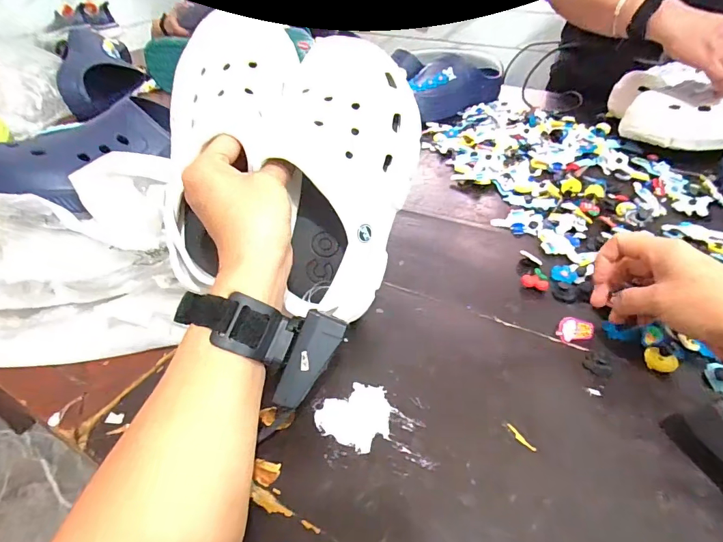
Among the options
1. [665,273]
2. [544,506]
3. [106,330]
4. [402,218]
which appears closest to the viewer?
[544,506]

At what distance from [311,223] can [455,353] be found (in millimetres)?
172

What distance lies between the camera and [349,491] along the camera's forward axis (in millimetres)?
285

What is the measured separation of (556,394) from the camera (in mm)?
333

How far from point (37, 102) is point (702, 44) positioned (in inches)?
42.01

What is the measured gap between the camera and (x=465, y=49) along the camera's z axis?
150.0 cm

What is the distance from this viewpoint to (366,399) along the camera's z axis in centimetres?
33.8

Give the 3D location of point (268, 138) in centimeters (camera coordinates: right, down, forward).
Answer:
(-7.2, -10.3, 32.4)

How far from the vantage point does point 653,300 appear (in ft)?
1.024

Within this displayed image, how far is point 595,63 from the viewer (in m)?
0.811

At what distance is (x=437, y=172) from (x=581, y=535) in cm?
48.8

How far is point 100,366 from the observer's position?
1.245 feet

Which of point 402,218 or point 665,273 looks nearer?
point 665,273

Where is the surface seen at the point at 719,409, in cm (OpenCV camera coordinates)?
(23.9, 9.3, 27.3)

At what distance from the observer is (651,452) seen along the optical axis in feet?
0.967

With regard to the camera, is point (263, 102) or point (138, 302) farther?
point (138, 302)

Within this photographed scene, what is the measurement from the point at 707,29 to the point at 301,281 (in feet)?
2.080

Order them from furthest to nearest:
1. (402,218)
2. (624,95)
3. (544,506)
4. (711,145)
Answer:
(624,95) > (711,145) > (402,218) > (544,506)

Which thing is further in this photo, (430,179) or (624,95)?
(624,95)

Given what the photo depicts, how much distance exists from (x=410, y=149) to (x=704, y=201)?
0.421 meters

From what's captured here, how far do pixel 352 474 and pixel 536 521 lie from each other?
124 millimetres

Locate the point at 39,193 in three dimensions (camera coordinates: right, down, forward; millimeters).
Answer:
(-314, -76, 412)

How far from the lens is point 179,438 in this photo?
240 mm
